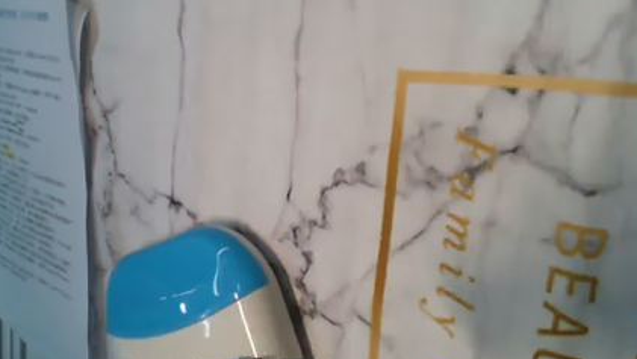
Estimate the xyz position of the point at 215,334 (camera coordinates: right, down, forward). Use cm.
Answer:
(-5.7, 8.5, 37.3)

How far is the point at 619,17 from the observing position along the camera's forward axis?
0.250 meters

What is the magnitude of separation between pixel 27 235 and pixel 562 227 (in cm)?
42.7

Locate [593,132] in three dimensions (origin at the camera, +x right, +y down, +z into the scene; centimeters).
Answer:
(10.1, -1.7, 26.2)

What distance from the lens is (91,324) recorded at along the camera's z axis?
504 millimetres

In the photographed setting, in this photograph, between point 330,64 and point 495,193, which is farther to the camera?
point 330,64

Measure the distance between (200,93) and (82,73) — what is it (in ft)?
0.390

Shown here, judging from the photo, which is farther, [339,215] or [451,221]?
[339,215]

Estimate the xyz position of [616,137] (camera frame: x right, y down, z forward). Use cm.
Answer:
(10.8, -1.5, 25.8)

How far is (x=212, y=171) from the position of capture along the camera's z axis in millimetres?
396

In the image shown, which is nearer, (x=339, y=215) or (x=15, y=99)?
(x=339, y=215)

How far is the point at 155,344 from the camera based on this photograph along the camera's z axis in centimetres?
40.6

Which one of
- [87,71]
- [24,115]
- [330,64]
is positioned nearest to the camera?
[330,64]

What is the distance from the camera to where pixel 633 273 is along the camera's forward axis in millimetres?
262

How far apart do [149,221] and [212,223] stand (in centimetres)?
6.2

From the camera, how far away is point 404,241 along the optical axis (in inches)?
12.68

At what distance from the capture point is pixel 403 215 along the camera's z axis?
320 millimetres

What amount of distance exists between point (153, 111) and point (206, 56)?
60 millimetres

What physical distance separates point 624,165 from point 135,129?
29.1 cm

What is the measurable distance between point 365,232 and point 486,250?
62 mm

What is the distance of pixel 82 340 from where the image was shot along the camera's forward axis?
1.677 ft

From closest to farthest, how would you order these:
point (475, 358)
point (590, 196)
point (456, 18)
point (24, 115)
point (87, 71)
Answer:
point (590, 196) → point (456, 18) → point (475, 358) → point (87, 71) → point (24, 115)

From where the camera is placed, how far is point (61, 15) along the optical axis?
45.5 centimetres
